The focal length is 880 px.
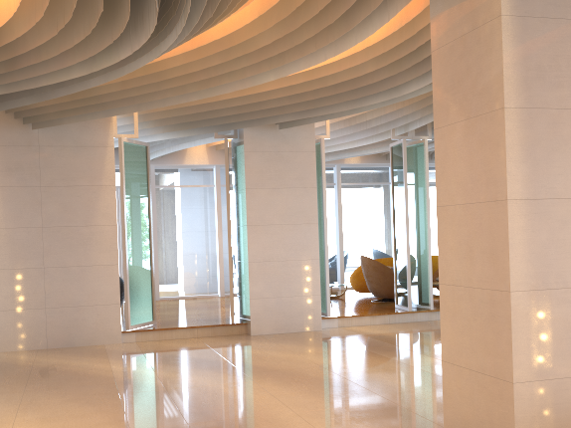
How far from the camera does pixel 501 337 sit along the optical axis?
597 centimetres

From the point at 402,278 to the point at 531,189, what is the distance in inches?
425

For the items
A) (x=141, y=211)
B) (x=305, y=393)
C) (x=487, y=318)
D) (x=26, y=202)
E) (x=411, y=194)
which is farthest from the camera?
(x=411, y=194)

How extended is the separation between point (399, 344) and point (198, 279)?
10.5 metres

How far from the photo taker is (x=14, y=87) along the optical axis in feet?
36.3

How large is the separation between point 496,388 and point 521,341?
1.44 ft

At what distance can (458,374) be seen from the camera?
672 cm

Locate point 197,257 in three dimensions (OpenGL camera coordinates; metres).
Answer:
(-2.19, -1.10, -22.70)

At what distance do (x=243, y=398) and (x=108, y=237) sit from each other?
20.9 feet

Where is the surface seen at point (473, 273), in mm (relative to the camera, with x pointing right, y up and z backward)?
(1382, -437, -6408)

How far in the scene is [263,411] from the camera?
28.0 ft

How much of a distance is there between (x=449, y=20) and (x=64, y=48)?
177 inches

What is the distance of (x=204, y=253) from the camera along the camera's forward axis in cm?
2273

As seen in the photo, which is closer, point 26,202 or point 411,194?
point 26,202

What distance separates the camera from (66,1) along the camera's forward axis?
342 inches

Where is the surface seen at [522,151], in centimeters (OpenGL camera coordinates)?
(161, 43, -589)

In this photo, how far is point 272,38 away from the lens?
31.4ft

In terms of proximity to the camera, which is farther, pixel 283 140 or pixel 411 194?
pixel 411 194

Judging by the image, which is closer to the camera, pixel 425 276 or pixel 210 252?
pixel 425 276

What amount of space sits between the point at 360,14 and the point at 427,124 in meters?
8.79

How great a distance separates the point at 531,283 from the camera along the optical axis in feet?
19.3

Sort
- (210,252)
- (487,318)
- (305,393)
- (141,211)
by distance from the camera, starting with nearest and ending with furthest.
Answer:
(487,318) < (305,393) < (141,211) < (210,252)

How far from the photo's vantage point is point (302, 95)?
13.3 m
